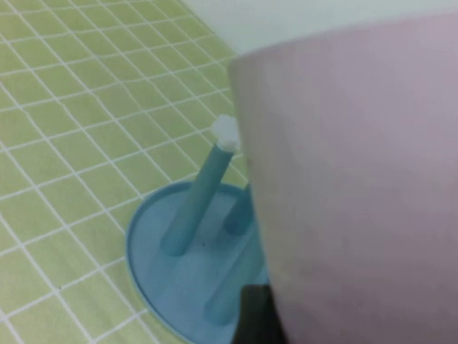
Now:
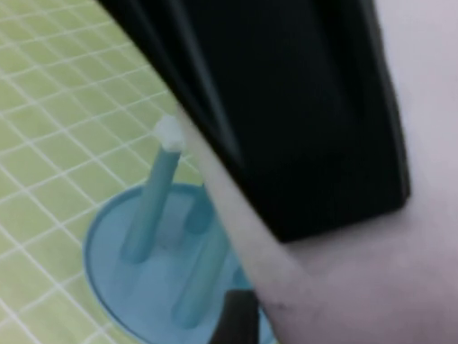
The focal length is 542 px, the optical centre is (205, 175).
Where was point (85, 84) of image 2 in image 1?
[138, 78]
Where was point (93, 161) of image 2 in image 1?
[141, 153]
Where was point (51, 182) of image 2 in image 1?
[100, 168]
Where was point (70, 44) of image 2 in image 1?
[127, 38]
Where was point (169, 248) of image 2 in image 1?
[207, 245]
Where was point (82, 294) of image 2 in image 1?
[121, 279]
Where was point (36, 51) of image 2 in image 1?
[95, 42]
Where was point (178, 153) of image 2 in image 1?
[231, 153]
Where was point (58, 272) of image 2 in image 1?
[100, 255]
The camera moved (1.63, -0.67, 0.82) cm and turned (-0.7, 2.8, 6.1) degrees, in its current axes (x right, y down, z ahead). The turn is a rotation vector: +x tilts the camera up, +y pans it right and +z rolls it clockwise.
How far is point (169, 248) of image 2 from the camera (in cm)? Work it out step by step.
In image 1: (207, 245)
Lens distortion: small
With the camera's turn undone = (207, 245) rotated by (0.7, -2.8, -6.1) degrees = (188, 239)
Parallax in x = 188 - 169 = 19 px
Pixels from centre = 188 - 205 = -17 px
Depth = (focal length × move right - pixels from centre × move ahead) / parallax = (542 × 1.63 - (-17) × 0.82) / 19 = (883.46 - (-13.94)) / 19 = 897.4 / 19 = 47.2 cm
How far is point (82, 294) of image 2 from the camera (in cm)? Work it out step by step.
In image 1: (121, 279)
Lens distortion: small
With the camera's turn undone = (121, 279) rotated by (0.7, -2.8, -6.1) degrees = (105, 283)
Parallax in x = 105 - 82 = 23 px
Pixels from centre = 105 - 205 = -100 px
Depth = (focal length × move right - pixels from centre × move ahead) / parallax = (542 × 1.63 - (-100) × 0.82) / 23 = (883.46 - (-82)) / 23 = 965.46 / 23 = 42.0 cm
